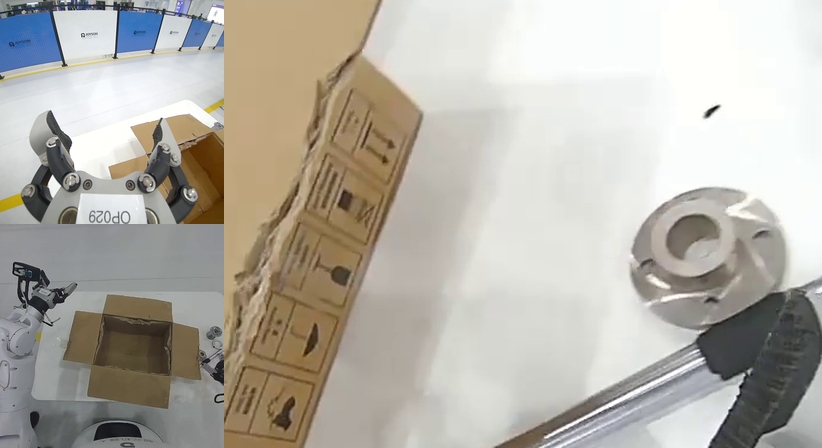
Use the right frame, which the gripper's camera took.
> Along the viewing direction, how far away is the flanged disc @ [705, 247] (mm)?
213 mm.
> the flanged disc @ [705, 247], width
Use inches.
2.3 in.
